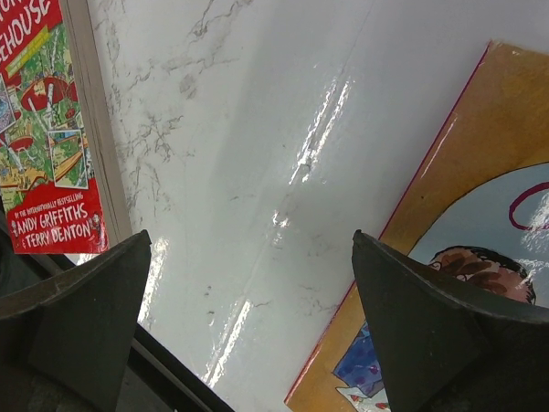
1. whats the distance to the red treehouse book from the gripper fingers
Around 22.9 cm to the red treehouse book.
